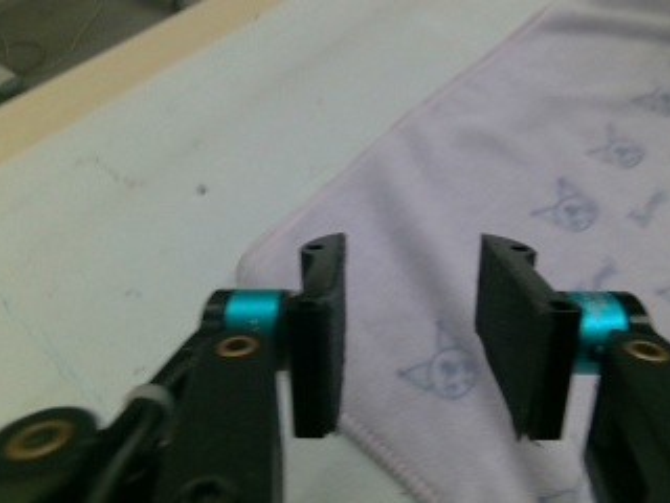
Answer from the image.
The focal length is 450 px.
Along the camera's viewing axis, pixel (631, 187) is 8 inches out.
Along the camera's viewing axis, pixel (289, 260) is 8 inches out.
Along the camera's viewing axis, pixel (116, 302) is 8 inches out.
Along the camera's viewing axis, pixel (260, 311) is 3 inches out.
